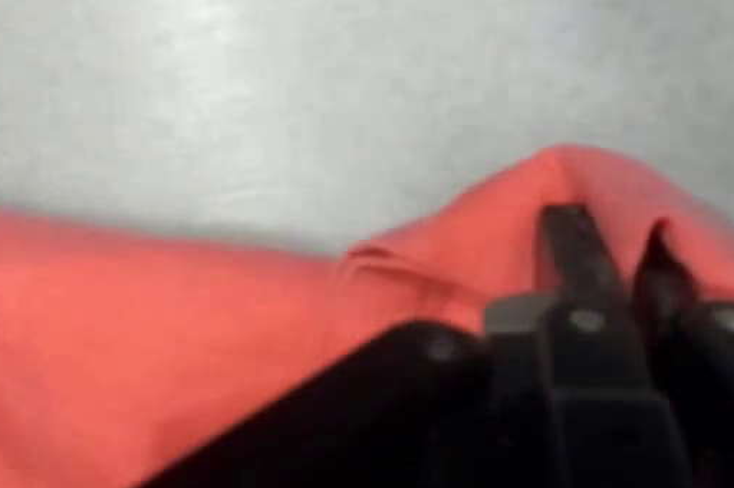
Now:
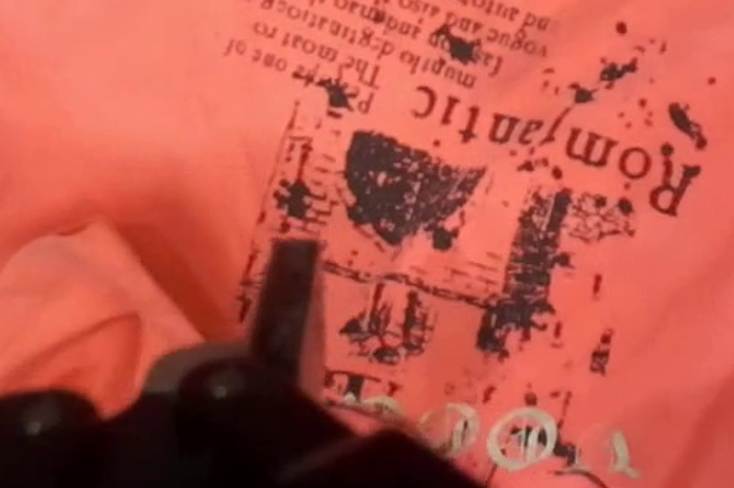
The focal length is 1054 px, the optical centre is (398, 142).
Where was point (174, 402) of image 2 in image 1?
on the gripper
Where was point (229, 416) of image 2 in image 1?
on the gripper
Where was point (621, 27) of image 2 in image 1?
hidden
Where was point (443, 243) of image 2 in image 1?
out of view
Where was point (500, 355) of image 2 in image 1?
out of view
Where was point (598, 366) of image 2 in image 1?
out of view
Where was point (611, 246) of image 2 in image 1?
out of view
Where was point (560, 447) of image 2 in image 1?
out of view
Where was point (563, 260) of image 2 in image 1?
out of view
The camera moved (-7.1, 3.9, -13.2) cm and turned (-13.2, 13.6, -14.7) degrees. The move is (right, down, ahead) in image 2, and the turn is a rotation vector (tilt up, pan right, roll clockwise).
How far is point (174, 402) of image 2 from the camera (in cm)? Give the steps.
In image 1: it moves with the camera, so can't triangulate
Depth ≈ 11.4 cm
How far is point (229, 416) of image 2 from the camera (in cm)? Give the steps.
In image 1: it moves with the camera, so can't triangulate
Depth ≈ 11.0 cm
